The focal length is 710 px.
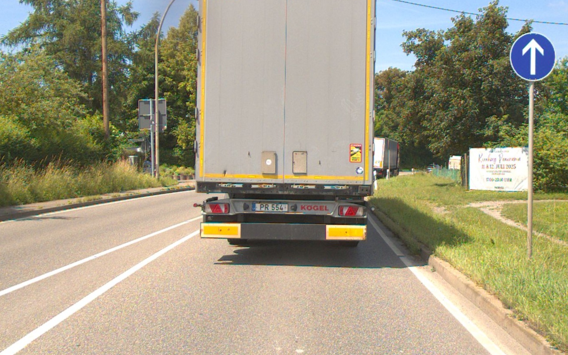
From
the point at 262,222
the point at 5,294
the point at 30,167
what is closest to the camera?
the point at 5,294

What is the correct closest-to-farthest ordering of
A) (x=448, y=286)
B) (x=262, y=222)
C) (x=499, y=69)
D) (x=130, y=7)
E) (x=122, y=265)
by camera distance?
1. (x=448, y=286)
2. (x=122, y=265)
3. (x=262, y=222)
4. (x=499, y=69)
5. (x=130, y=7)

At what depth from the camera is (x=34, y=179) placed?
71.0ft

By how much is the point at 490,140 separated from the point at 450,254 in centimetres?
2557

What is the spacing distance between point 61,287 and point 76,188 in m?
16.7

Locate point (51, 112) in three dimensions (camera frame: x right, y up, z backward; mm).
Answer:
(-8062, 2147, -25007)

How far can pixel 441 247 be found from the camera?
10.7 meters

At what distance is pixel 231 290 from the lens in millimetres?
8420

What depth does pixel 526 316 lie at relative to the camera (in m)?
6.30

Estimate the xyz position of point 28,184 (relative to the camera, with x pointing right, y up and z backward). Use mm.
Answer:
(-7614, -194, -21509)

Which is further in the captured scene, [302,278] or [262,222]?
[262,222]

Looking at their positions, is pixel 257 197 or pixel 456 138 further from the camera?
pixel 456 138

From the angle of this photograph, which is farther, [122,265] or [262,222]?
[262,222]

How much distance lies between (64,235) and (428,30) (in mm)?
32863

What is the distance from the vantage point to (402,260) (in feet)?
35.4

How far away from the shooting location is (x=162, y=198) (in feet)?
86.1

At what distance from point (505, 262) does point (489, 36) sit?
87.9 ft

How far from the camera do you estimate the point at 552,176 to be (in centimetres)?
2837

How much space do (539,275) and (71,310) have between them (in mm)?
4830

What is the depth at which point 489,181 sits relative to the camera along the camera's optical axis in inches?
1207

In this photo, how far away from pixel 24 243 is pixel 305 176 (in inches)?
221

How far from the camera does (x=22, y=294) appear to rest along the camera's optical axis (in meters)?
7.99

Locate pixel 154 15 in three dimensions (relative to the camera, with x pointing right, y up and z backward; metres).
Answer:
(-7.57, 8.99, -41.58)
